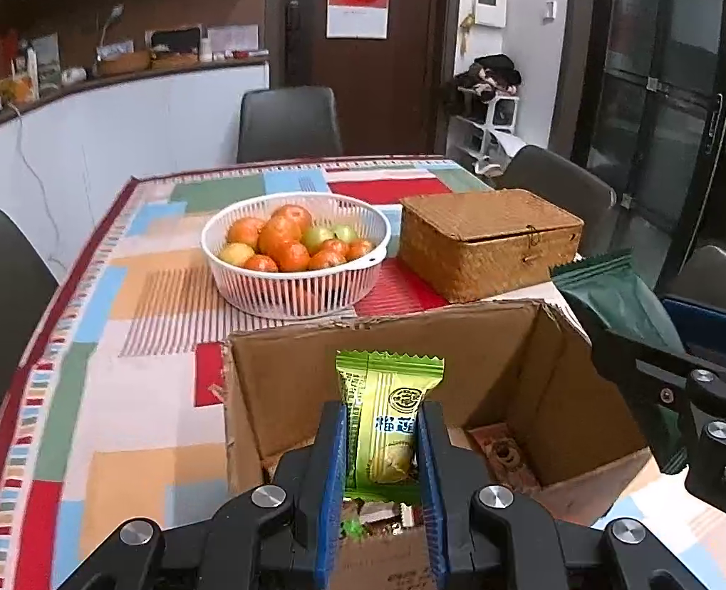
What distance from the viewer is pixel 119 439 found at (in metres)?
0.36

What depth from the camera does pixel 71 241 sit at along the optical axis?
149.7 centimetres

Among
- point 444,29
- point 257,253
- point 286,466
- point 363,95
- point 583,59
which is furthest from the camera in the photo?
point 363,95

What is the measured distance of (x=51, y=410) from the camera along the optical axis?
0.37m

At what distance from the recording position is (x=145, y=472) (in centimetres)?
33.6

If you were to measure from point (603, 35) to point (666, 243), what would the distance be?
928 millimetres

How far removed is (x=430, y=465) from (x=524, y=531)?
2.9 centimetres

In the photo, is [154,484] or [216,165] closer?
[154,484]

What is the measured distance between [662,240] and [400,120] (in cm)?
158.9

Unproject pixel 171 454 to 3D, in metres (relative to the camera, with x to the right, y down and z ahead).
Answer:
(-0.177, 0.145, 0.357)

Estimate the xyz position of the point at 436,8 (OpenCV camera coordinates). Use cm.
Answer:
(38.6, -157.8, 201.9)

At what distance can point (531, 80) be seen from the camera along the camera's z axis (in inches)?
74.01

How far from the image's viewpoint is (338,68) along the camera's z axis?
2.15 metres

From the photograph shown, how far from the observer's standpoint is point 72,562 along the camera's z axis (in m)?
0.25

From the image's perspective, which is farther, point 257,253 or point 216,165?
point 216,165

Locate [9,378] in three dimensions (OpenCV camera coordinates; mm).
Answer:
(-642, 144, 592)

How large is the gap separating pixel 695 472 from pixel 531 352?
0.841 feet

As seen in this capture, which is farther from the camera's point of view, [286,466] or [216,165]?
[216,165]

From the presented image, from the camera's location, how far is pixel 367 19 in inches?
79.90

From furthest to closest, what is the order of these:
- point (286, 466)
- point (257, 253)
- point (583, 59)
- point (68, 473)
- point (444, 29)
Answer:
point (444, 29) → point (583, 59) → point (257, 253) → point (68, 473) → point (286, 466)

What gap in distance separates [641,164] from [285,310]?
1598 millimetres

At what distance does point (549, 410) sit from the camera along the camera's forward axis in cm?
31.4

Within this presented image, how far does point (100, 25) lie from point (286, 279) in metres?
2.02
